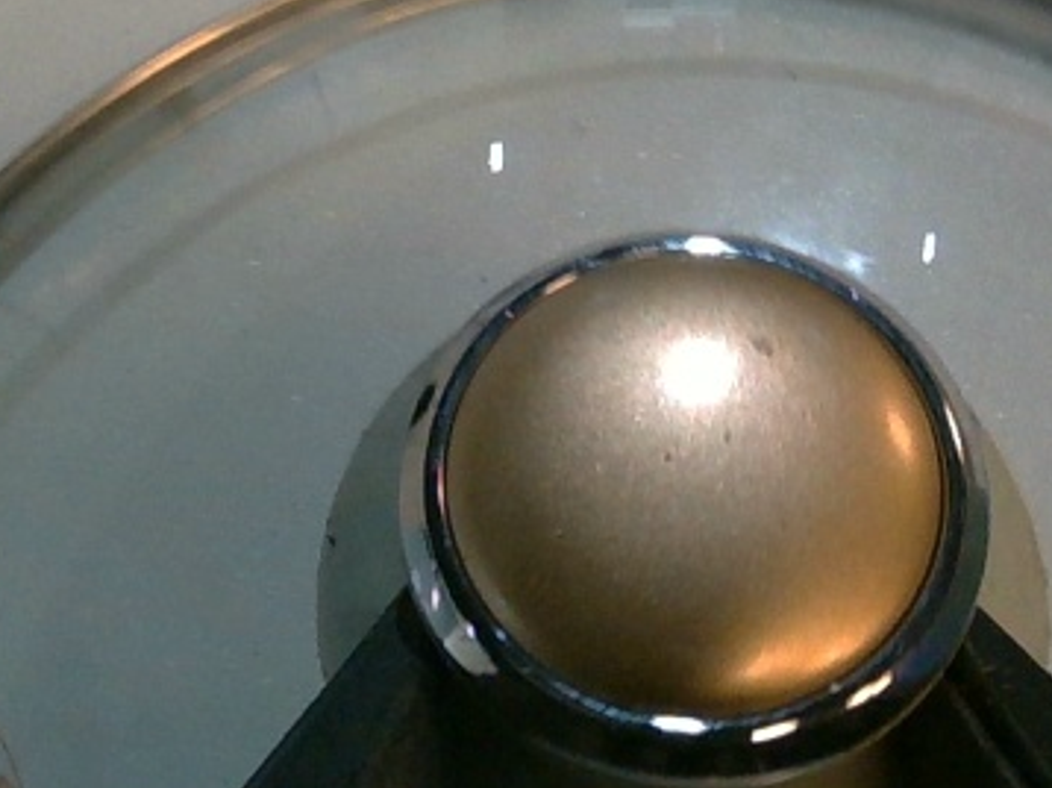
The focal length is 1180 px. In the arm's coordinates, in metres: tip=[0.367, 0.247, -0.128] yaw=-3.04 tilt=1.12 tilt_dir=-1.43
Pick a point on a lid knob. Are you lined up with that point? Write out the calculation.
Lid knob: at (694, 471)
Spot straight below the gripper: (673, 617)
Gap right in the image ≈ 0.001 m
Gap up in the image ≈ 0.002 m
Image right, in the arm's axes = (cos(yaw), sin(yaw)) = (cos(-3.04), sin(-3.04)) = (-0.995, -0.101)
Image up, in the arm's axes = (-sin(yaw), cos(yaw)) = (0.101, -0.995)
Move = gap right × image right + gap up × image up = 0.001 × (-0.995, -0.101) + 0.002 × (0.101, -0.995) = (-0.001, -0.002) m
New position = tip + move = (0.367, 0.247) + (-0.001, -0.002) = (0.366, 0.245) m
Length of the move = √((-0.001)² + (-0.002)²) = 0.002 m
Lined up (within 0.02 m)? 0.002 < 0.02, so yes
